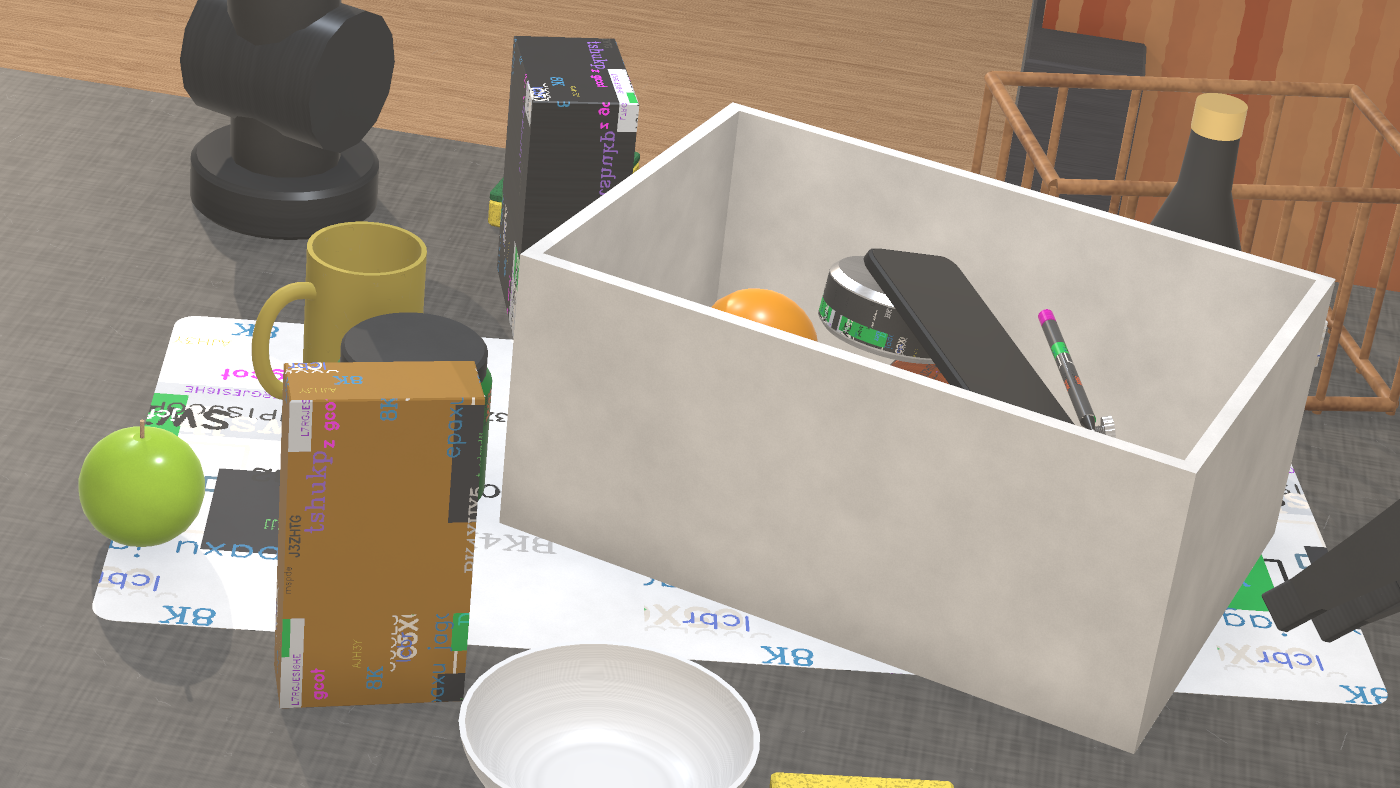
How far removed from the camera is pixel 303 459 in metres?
1.310

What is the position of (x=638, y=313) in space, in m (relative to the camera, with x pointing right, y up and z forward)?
(-0.032, 0.042, 1.450)

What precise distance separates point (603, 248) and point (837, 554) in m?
0.228

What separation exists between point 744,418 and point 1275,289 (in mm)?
329

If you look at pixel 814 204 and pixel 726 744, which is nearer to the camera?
pixel 726 744

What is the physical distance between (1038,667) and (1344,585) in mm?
347

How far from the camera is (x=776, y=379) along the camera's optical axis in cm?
142.7

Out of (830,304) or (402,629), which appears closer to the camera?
(402,629)

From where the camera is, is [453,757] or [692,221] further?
[692,221]

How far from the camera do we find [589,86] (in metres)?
1.686

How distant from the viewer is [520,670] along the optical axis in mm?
1374

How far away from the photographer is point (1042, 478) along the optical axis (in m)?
1.379

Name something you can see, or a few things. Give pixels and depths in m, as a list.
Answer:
- pen (1067,369): 1.508 m
- phone (959,329): 1.503 m

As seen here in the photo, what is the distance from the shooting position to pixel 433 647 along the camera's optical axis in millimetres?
1381

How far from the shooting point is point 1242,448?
1.437 m

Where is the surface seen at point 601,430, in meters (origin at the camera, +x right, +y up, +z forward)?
(-0.054, -0.020, 1.493)

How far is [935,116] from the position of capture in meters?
3.864

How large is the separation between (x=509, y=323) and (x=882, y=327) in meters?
0.322
